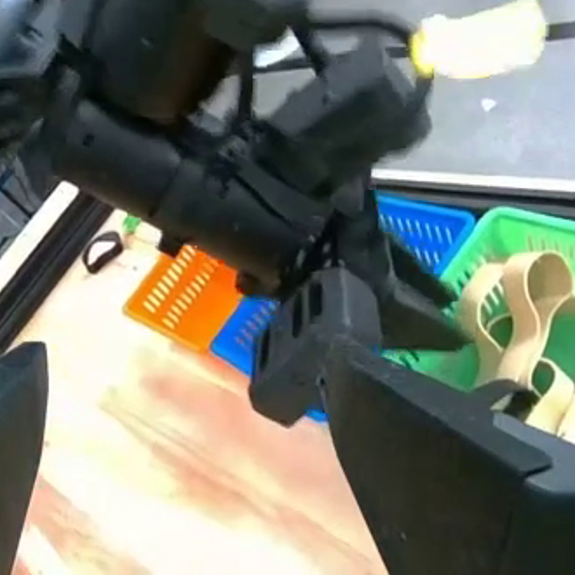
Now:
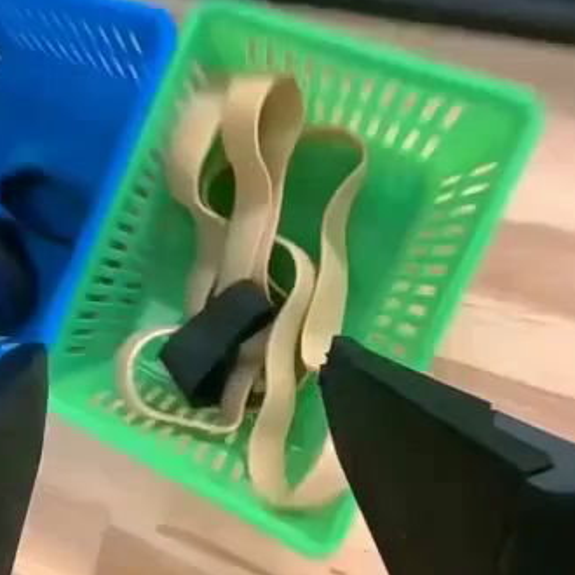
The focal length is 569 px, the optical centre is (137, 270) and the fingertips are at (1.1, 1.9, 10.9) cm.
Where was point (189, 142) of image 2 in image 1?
[476, 287]
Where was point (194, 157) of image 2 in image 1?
[479, 296]
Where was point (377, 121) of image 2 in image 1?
out of view
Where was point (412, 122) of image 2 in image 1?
out of view
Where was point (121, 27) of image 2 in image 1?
[436, 225]
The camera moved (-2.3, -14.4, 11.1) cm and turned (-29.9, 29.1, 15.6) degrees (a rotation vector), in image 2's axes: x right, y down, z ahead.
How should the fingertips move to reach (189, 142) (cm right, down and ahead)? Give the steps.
Match in image 1: (476, 287)
Lens distortion: small
With the camera's turn undone = (476, 287) rotated by (29.9, -29.1, -15.6) degrees = (125, -73)
Parallax in y = -73 − 142 = -215 px
Pixels from centre = -73 − 270 = -343 px
Depth = (focal length × move down − pixels from centre × move ahead) / parallax = (569 × (-14.4) − (-343) × 11.1) / (-215) = (-8193.6 − (-3807.3)) / (-215) = -4386.3 / (-215) = 20.4 cm
Right of the camera = (x − centre x) × depth / focal length = (189 − 137) × 20.4 / 569 = 1.9 cm
Down from the camera = (y − centre y) × depth / focal length = (142 − 270) × 20.4 / 569 = -4.6 cm
From the fingertips = (right, down, depth) − fingertips = (1.9, -4.6, 20.4) − (1.1, 1.9, 10.9) = (0.8, -6.5, 9.5) cm
Between the fingers? no
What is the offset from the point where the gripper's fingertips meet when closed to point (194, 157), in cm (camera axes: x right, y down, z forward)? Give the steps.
Match in image 1: (479, 296)
Lens distortion: small
With the camera's turn undone = (479, 296) rotated by (29.9, -29.1, -15.6) degrees = (129, -63)
Parallax in y = -63 − 157 = -220 px
Pixels from centre = -63 − 270 = -333 px
Depth = (focal length × move down − pixels from centre × move ahead) / parallax = (569 × (-14.4) − (-333) × 11.1) / (-220) = (-8193.6 − (-3696.3)) / (-220) = -4497.3 / (-220) = 20.4 cm
Right of the camera = (x − centre x) × depth / focal length = (194 − 137) × 20.4 / 569 = 2.0 cm
Down from the camera = (y − centre y) × depth / focal length = (157 − 270) × 20.4 / 569 = -4.1 cm
From the fingertips = (right, down, depth) − fingertips = (2.0, -4.1, 20.4) − (1.1, 1.9, 10.9) = (0.9, -6.0, 9.5) cm
Between the fingers? no
